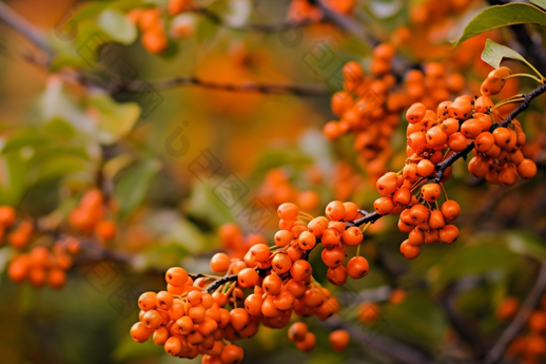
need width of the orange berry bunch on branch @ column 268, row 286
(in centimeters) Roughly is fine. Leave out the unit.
4
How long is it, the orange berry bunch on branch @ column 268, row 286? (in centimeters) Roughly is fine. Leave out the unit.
8
